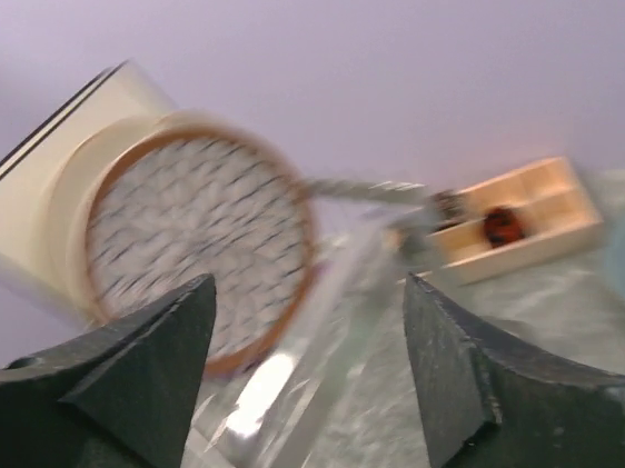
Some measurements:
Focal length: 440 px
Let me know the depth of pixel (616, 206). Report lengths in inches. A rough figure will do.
25 in
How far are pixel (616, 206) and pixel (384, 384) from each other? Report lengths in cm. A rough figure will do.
45 cm
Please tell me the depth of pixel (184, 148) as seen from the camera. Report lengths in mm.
358 mm
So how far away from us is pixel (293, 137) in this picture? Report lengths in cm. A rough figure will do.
81 cm
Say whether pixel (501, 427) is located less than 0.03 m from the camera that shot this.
no
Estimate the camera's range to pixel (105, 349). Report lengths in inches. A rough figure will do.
3 in
